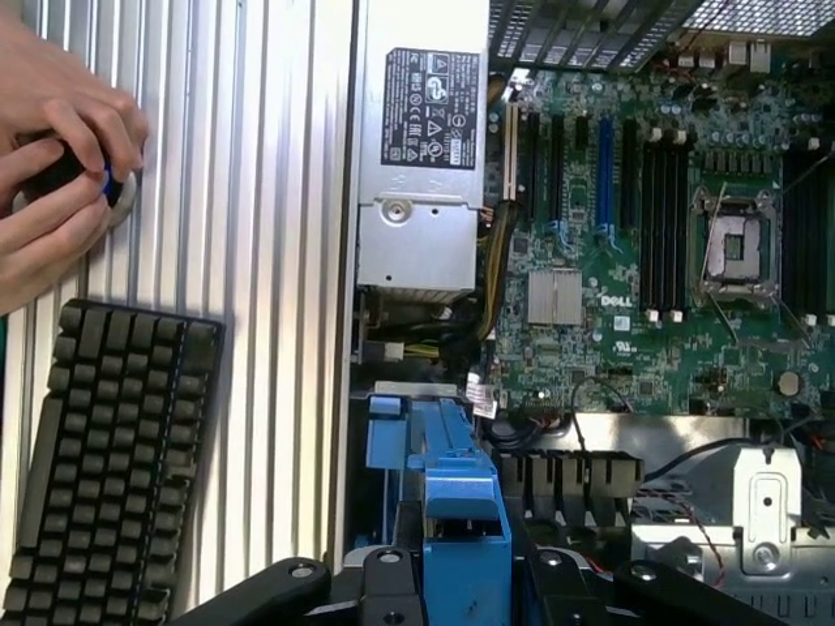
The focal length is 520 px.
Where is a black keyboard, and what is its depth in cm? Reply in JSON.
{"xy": [132, 374], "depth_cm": 38.7}
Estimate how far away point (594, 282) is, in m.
0.419
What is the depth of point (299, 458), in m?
0.429
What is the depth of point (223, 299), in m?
0.426
